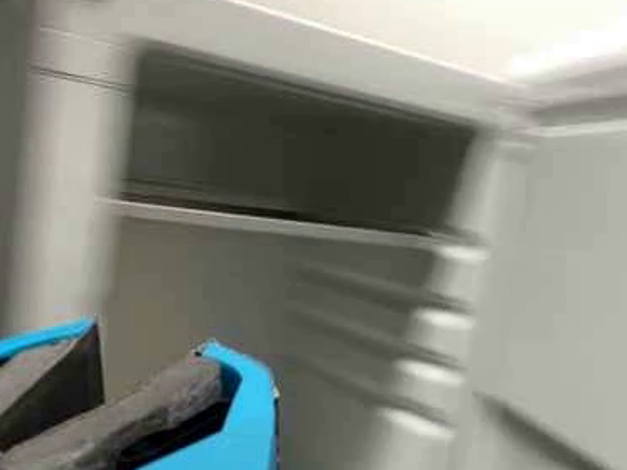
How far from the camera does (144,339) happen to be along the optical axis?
36.9 centimetres

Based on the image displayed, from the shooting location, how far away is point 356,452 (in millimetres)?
446

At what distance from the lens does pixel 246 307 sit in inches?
15.71

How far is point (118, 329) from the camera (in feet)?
1.188

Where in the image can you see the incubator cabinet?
(64, 182)

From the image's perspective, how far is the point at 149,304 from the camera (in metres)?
0.368

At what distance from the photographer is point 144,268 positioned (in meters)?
0.365

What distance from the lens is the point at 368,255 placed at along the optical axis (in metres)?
0.436

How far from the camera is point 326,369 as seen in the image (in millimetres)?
435
